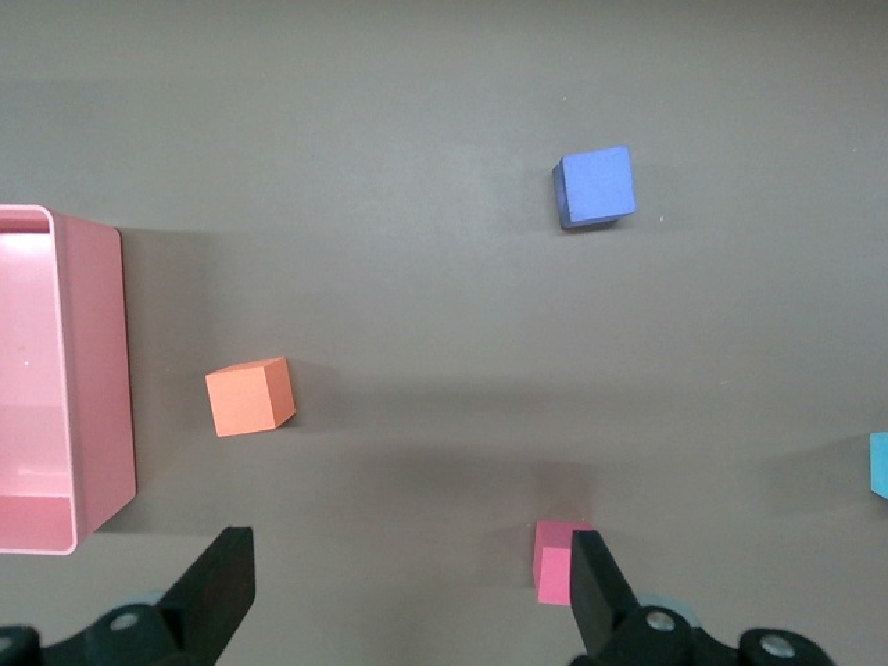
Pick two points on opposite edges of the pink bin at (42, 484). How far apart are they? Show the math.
True size ~ 31.3 cm
Edge pixels: (67, 217), (67, 552)
Size in the image = 552 - 217 = 335 px
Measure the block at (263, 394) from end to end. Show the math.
True size ~ 7.9 cm
Edge pixels: (212, 405), (292, 389)
Size in the image = sqrt((292 - 212)**2 + (405 - 389)**2) = 82 px
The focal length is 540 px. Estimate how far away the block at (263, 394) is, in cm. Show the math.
Distance = focal length * true size / size in the image = 540 * 7.9 / 82 = 52.0 cm
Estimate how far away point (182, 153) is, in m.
0.552
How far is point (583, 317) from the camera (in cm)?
54.9
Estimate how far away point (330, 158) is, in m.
0.545
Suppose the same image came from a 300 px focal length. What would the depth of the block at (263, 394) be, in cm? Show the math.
Distance = focal length * true size / size in the image = 300 * 7.9 / 82 = 28.9 cm
